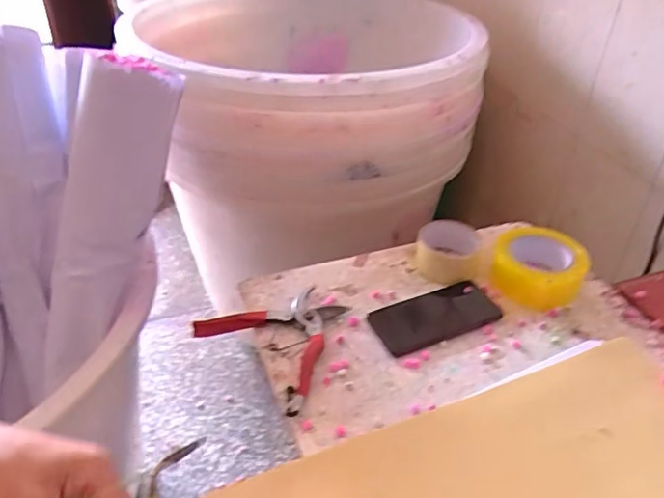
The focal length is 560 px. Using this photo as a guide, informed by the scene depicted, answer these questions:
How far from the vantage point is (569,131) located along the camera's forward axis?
1.299 meters

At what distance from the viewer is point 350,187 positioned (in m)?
0.983

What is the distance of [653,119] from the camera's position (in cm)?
104.9

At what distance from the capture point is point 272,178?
0.971 m

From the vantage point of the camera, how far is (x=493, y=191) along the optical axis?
160.1 cm

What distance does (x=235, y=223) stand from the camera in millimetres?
1059

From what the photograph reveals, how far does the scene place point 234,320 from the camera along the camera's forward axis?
0.671 meters

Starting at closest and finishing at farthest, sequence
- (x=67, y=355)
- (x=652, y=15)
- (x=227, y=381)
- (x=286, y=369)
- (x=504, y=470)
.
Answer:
(x=504, y=470) → (x=286, y=369) → (x=67, y=355) → (x=652, y=15) → (x=227, y=381)

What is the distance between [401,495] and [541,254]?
0.415 m

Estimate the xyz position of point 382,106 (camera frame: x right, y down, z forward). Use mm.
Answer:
(82, -228, 891)

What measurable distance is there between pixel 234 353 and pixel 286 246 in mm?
508

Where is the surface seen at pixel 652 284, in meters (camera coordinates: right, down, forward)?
(0.452, 0.050, 0.768)

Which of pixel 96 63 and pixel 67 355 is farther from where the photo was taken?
pixel 67 355

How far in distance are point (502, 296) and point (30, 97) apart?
2.256 ft

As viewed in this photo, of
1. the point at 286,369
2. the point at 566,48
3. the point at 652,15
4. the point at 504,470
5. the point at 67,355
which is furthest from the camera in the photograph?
the point at 566,48

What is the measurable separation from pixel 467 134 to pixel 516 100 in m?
0.399

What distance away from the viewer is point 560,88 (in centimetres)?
128.6

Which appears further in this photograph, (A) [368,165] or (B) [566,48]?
(B) [566,48]

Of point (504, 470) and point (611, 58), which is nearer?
point (504, 470)

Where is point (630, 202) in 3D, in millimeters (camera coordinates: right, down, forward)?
(591, -93, 1081)

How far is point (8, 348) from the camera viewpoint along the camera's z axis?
2.775 feet

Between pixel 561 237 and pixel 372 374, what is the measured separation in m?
0.330

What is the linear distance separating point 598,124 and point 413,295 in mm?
759
